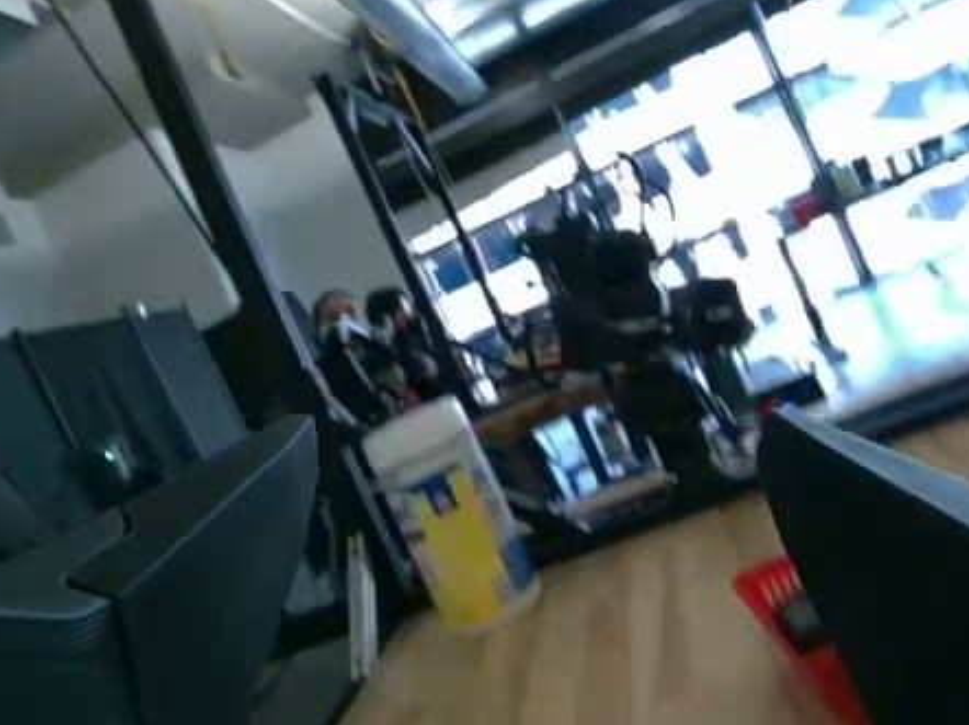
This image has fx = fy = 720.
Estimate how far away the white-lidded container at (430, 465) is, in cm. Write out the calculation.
True size: about 21.5 cm
Opposite edges: (407, 414), (499, 620)
Apparent size = sqrt((499 - 407)^2 + (620 - 414)^2) = 226 px
Depth = focal length * true size / apparent size = 720 * 21.5 / 226 = 68.5 cm
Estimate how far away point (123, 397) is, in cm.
313.6
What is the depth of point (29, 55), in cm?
301.6
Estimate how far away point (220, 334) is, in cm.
353.1
